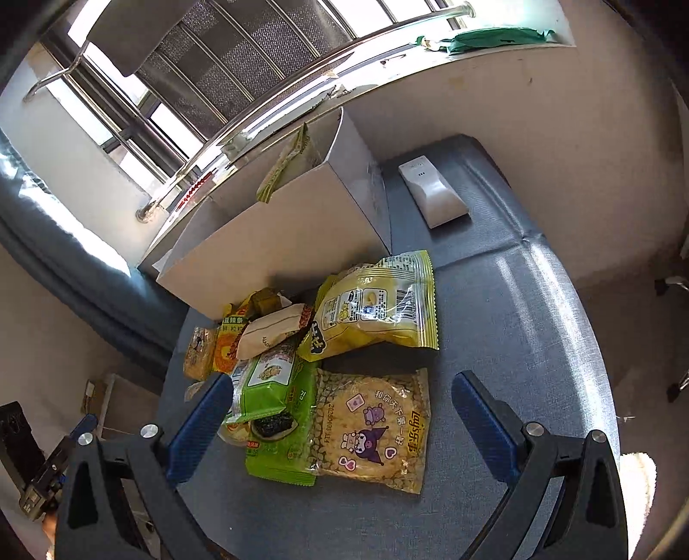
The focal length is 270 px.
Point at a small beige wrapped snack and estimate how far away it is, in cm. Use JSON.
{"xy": [271, 330], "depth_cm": 21.4}
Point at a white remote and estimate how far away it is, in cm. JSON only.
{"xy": [433, 194], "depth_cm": 24.1}
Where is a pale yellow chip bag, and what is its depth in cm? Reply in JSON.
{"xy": [375, 306], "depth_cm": 18.0}
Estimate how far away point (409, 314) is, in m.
0.170
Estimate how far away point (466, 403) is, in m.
0.090
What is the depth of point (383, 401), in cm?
16.8
